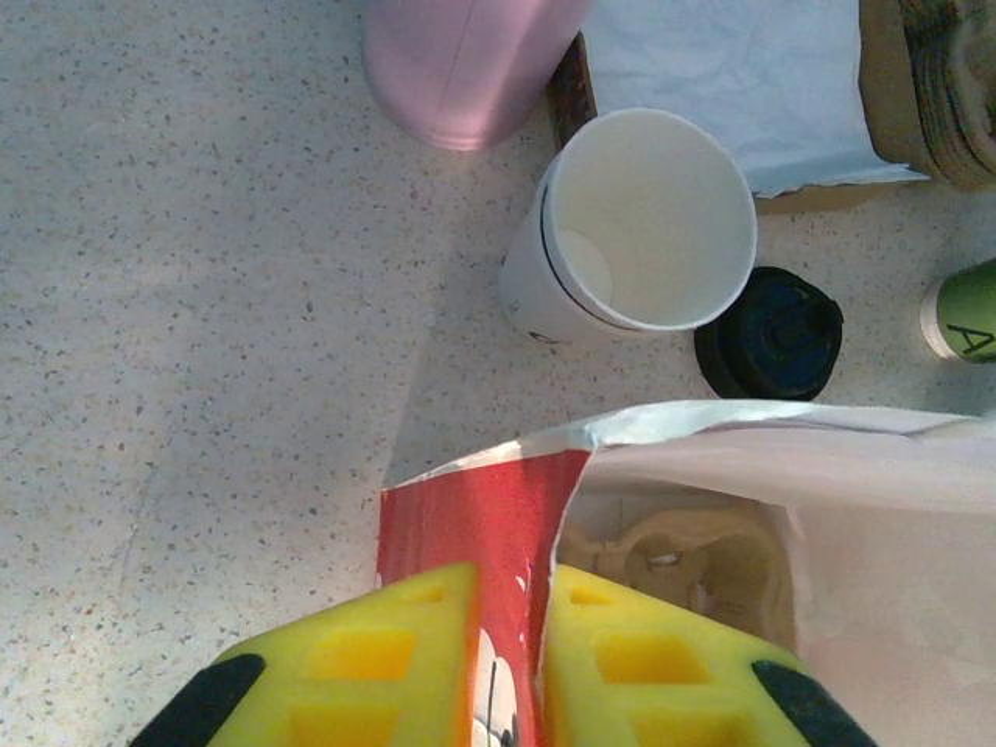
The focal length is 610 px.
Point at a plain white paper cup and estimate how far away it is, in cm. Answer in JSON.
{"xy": [645, 226], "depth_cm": 28.5}
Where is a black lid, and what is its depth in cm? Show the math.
Pixel: (772, 346)
Opposite edges: (696, 330), (841, 336)
Size in pixels = √((841 - 696)² + (336 - 330)²) = 145 px
Real size ≈ 8.5 cm
Depth = focal length · real size / size in pixels = 610 · 8.5 / 145 = 35.8 cm
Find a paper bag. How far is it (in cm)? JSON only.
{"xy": [925, 638], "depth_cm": 23.2}
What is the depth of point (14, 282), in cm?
28.4
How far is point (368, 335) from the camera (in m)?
0.32
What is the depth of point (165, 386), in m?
0.30
